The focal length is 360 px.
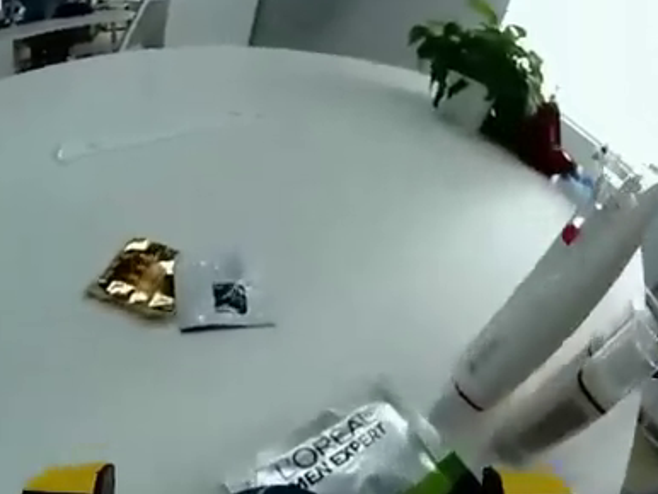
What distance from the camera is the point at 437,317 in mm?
272

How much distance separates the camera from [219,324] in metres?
0.21

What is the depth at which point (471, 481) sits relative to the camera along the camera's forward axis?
0.547ft

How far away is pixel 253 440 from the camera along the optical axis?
16.1cm

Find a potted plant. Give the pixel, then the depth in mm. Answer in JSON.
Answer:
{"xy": [486, 63], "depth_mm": 724}

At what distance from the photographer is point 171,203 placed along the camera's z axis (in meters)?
0.29

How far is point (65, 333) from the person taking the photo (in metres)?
0.17

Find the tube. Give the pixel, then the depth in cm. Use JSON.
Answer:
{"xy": [548, 302], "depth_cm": 13.6}

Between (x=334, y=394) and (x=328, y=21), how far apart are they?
124.76 inches

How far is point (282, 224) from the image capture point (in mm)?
306

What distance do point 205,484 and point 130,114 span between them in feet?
1.53

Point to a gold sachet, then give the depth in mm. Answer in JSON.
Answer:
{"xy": [133, 276], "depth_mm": 216}

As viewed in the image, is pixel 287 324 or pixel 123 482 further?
pixel 287 324

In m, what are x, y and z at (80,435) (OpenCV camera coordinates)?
(-0.124, 0.089, 0.131)

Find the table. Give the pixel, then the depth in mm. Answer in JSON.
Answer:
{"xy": [2, 174], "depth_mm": 268}

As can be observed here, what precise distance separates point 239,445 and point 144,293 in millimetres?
115

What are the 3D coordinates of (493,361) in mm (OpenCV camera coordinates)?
(84, 54, 162)

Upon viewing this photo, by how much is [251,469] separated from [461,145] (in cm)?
70.6

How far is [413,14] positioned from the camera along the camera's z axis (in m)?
2.21

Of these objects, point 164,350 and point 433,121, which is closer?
point 164,350

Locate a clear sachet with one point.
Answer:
(222, 295)

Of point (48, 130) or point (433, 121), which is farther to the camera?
point (433, 121)
